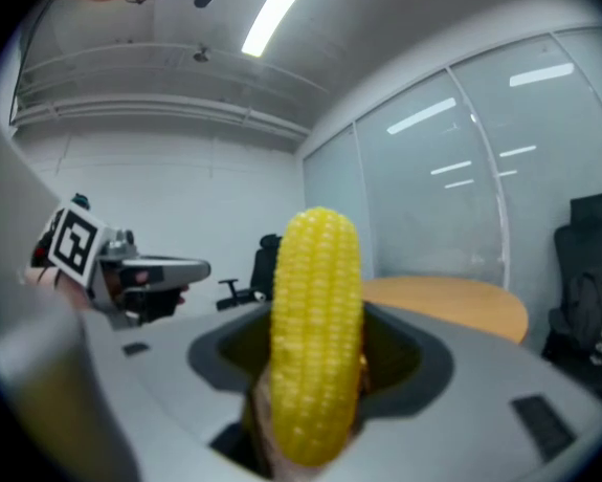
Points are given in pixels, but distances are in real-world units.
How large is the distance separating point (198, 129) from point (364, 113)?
2.300 metres

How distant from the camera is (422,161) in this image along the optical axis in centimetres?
92.2

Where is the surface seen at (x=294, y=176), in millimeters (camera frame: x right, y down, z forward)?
(-116, -1073, 2504)

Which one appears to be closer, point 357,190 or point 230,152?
point 357,190

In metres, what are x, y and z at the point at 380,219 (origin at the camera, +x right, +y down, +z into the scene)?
(0.728, -0.191, 1.325)

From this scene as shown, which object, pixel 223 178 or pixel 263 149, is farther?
pixel 263 149

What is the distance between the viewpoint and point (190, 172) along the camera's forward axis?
5.890 ft

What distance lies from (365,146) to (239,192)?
172.6 cm

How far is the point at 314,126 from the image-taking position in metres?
2.032

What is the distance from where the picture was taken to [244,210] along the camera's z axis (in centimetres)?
212.7

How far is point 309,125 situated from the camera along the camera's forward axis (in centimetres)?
214.5

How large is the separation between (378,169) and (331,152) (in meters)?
0.785

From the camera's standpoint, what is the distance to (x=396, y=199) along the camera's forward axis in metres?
1.168

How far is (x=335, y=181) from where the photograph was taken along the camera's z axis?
1.798 m

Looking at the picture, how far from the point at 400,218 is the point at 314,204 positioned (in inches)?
50.14

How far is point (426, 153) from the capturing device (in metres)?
0.878

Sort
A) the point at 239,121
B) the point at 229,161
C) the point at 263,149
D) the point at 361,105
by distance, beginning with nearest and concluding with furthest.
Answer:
1. the point at 361,105
2. the point at 239,121
3. the point at 229,161
4. the point at 263,149

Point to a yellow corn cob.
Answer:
[315, 330]
